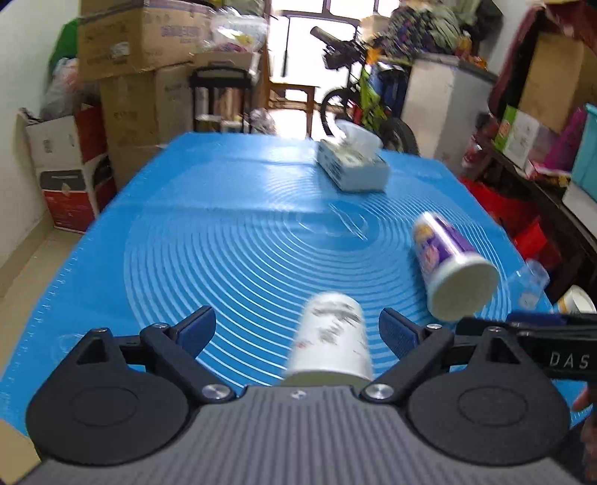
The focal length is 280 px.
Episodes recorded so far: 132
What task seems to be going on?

The gripper seems to be reaching for a paper cup on the table.

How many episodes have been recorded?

So far, 132 episodes have been recorded.

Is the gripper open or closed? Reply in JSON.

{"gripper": "open"}

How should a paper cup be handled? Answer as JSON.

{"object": "paper cup", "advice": "Grip it gently by the sides so it isn't crushed."}

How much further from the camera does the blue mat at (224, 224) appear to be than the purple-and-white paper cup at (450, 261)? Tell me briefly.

4.8 inches farther.

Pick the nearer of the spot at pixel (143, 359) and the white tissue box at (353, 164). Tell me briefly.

The spot at pixel (143, 359), by the look of it.

